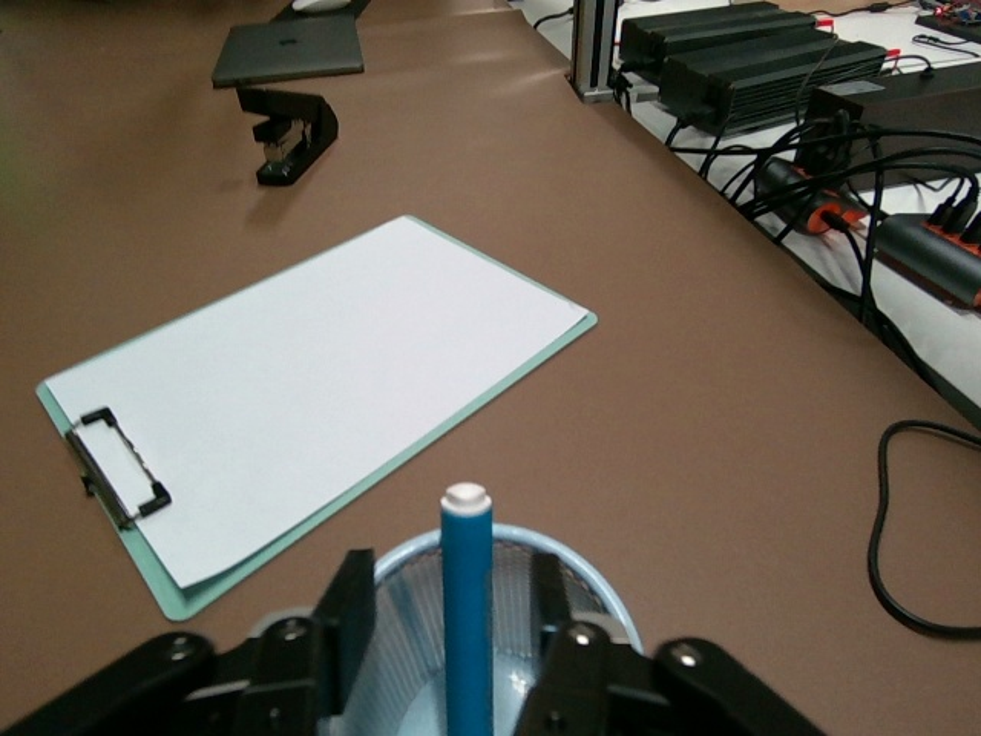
Would the clipboard at pixel <334, 313> remain out ahead of the end effector after it moves 10 centimeters forward? Write 1 for yes and 0 for no. -> 1
What's the forward offset of the light blue cup at pixel <400, 689> from the fingertips along the tool axis? A rough figure will do. Tell me briefly. -> Still 3 centimeters.
Identify whether the light blue cup at pixel <400, 689> is left or right of the gripper in the image. Tell me briefly. -> Left, that's it.
lateral offset of the clipboard at pixel <334, 313> from the gripper fingers? A rough figure will do. Tell me briefly. -> It's 10 centimeters to the left.
In the camera's picture, would you move the gripper up or down to point at the blue marker at pixel <468, 537>? Tell me briefly. -> Up, in the camera frame.
How much should the hand move up or down, in its own frame, to line up with the light blue cup at pixel <400, 689>? A rough figure will do. Tell me briefly. -> Target offset 5 centimeters down.
